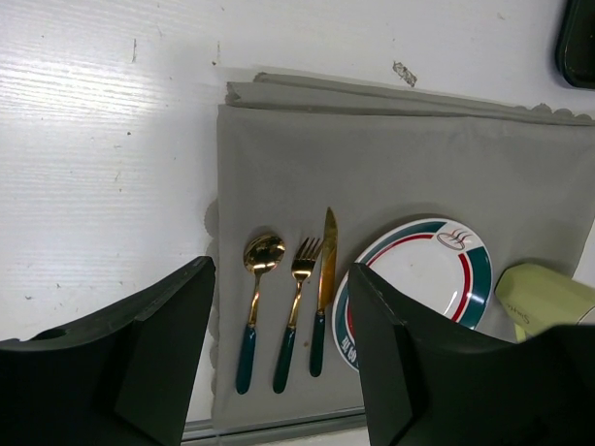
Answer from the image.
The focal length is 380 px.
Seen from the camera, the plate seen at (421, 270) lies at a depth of 43.0 cm.
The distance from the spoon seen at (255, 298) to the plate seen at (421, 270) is 18.9 cm.
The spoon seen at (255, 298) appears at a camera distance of 37.9 cm.
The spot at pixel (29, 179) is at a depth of 29.6 cm.
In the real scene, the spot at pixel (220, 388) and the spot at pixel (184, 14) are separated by 35.3 cm, point to point.
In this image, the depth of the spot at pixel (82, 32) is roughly 27.7 cm.
